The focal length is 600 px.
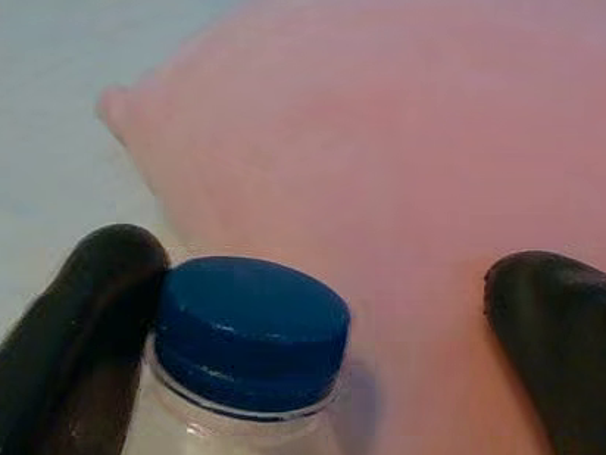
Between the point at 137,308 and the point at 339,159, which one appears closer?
the point at 137,308

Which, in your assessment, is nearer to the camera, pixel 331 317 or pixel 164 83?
pixel 331 317

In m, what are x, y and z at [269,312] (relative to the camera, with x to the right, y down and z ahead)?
(-0.005, 0.013, 0.089)

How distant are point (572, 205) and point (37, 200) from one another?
34.6cm

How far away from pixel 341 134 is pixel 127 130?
0.388 feet

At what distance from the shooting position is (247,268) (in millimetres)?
100

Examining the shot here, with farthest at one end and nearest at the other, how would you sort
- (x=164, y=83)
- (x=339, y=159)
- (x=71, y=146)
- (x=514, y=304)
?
(x=71, y=146)
(x=164, y=83)
(x=339, y=159)
(x=514, y=304)

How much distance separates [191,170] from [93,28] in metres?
0.423

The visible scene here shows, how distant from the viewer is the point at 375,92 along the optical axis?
161 mm

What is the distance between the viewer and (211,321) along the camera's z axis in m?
0.085

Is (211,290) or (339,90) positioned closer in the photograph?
(211,290)

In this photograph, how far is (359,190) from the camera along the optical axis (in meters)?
0.148

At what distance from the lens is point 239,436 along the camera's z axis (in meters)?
0.089

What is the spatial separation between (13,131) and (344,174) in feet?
1.250

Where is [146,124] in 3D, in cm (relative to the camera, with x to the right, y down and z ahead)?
(-6.0, -4.0, 22.9)

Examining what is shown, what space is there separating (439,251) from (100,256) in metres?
0.062

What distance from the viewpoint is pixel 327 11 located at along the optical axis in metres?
0.203

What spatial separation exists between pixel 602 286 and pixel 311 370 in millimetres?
42

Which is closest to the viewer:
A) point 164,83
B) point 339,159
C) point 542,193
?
point 542,193

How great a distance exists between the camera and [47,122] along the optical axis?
448 millimetres

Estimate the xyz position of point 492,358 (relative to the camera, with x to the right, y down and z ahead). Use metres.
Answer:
(0.033, 0.023, 0.104)

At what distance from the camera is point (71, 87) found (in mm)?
478

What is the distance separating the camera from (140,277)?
90 mm
